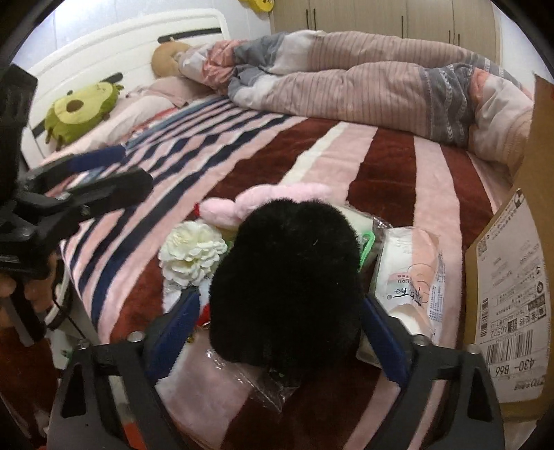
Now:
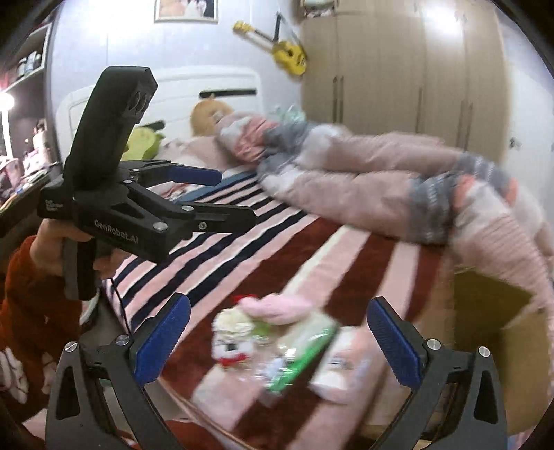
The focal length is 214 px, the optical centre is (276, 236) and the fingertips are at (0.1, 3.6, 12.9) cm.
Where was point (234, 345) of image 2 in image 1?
[196, 289]
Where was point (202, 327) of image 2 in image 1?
[151, 270]
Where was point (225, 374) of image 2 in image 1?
[191, 347]
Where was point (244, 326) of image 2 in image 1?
[209, 248]
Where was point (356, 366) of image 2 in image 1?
[426, 297]
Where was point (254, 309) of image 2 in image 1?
[223, 214]
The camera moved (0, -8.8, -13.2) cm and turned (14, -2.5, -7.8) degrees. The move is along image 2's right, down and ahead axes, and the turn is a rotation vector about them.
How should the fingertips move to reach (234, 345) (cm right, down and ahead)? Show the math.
Same point in image 1: (196, 289)
Lens distortion: significant, but it mostly cancels in the depth
With the camera's turn undone = (196, 289) rotated by (-14, 2.5, 7.8) degrees = (189, 336)
Disparity in x = 189 - 234 = -45 px
Pixels from centre = 189 - 276 = -87 px
Depth = (focal length * move right - pixels from centre * move ahead) / disparity = (214 * 0 - (-87) * (-13.2)) / (-45) = (0 - 1148.4) / (-45) = -1148.4 / (-45) = 25.5 cm
Right of the camera ≈ -5.6 cm
Down from the camera ≈ 14.5 cm
From the fingertips = (right, down, depth) - fingertips = (-5.6, 14.5, 25.5) - (0.1, 3.6, 12.9) = (-5.7, 10.9, 12.6) cm
Would closing now pinch that exact spot? no
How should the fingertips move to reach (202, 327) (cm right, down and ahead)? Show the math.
Same point in image 1: (151, 270)
Lens distortion: significant, but it mostly cancels in the depth
With the camera's turn undone = (151, 270) rotated by (-14, 2.5, 7.8) degrees = (149, 307)
Disparity in x = 149 - 202 = -53 px
Pixels from centre = 149 - 276 = -127 px
Depth = (focal length * move right - pixels from centre * move ahead) / disparity = (214 * 0 - (-127) * (-13.2)) / (-53) = (0 - 1676.4) / (-53) = -1676.4 / (-53) = 31.6 cm
Right of the camera ≈ -12.3 cm
Down from the camera ≈ 15.2 cm
From the fingertips = (right, down, depth) - fingertips = (-12.3, 15.2, 31.6) - (0.1, 3.6, 12.9) = (-12.4, 11.6, 18.7) cm
Would closing now pinch that exact spot? no
